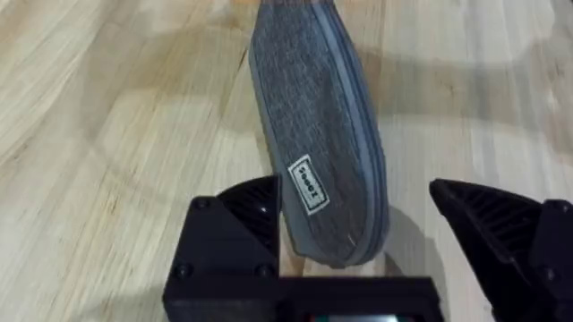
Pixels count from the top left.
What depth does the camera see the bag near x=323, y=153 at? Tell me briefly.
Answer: 20.9 cm or so.
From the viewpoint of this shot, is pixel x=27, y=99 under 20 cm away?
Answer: no
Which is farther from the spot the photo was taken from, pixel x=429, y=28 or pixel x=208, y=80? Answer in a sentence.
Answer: I'd go with pixel x=429, y=28.
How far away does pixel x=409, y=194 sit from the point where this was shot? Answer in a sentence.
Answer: I'd estimate 27.6 cm.
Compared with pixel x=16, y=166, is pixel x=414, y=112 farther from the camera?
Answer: yes
